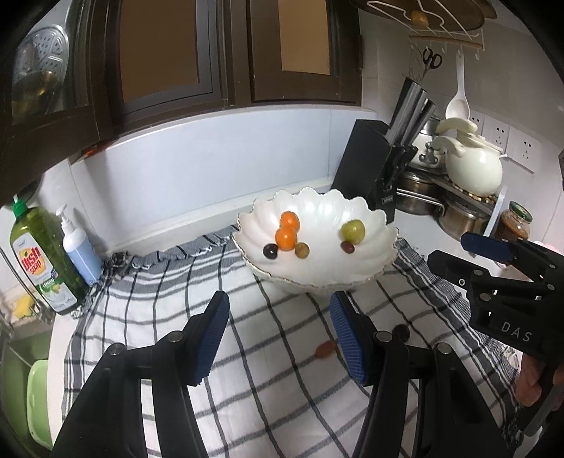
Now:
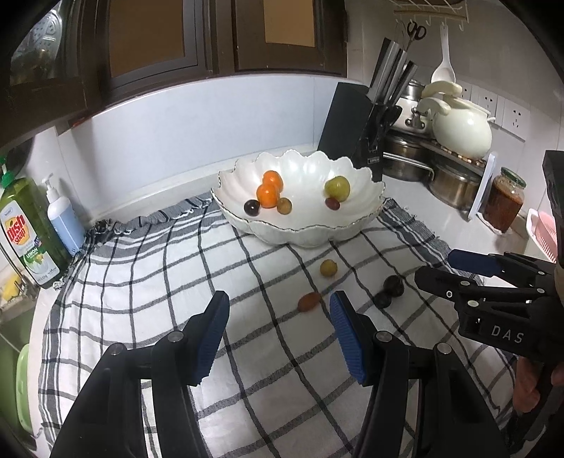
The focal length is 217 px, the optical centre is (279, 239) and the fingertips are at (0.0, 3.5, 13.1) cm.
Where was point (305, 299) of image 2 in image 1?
[322, 347]
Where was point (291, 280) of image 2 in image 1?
[309, 327]
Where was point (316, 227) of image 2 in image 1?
[333, 275]
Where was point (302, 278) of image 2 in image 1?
[319, 325]
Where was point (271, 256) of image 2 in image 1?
[291, 302]
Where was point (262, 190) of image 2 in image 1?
[280, 235]
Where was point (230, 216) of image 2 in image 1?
[249, 262]
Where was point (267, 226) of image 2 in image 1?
[286, 272]
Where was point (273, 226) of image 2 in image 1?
[292, 273]
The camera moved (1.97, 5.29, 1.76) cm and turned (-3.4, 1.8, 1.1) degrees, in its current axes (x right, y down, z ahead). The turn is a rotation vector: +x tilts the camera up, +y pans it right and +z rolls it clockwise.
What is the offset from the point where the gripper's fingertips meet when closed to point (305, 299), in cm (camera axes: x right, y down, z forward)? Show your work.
Same point in image 1: (322, 347)
Lens distortion: too large to triangulate
Depth by eye ≈ 23.5 cm
Right of the camera ≈ 2.9 cm
Down from the camera ≈ 6.7 cm
From the fingertips = (right, down, depth) − fingertips = (2.9, 6.7, 23.5) − (0.0, 3.5, 13.1) = (2.9, 3.2, 10.4) cm
Between the fingers? no
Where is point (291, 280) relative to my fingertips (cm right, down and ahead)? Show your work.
Same point in image 1: (309, 327)
Lens distortion: too large to triangulate
Depth by eye ≈ 27.2 cm
Right of the camera = (x − centre x) × depth ÷ focal length = (291 − 279) × 27.2 ÷ 217 = 1.5 cm
Down from the camera = (y − centre y) × depth ÷ focal length = (280 − 239) × 27.2 ÷ 217 = 5.1 cm
From the fingertips = (right, down, depth) − fingertips = (1.5, 5.1, 27.2) − (0.0, 3.5, 13.1) = (1.5, 1.6, 14.1) cm
Between the fingers? no
